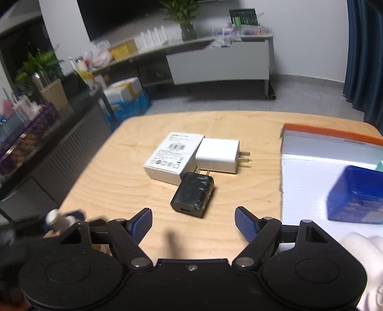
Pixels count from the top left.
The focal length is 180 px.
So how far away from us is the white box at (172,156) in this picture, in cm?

roughly 22.8 cm

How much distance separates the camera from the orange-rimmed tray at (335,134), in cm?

roughly 16.9 cm

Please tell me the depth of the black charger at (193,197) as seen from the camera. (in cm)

roughly 18.4 cm

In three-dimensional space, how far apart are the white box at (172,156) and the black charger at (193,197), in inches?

roughly 2.7 in

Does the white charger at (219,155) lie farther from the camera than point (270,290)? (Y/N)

Y

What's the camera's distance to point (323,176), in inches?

roughly 7.1 in

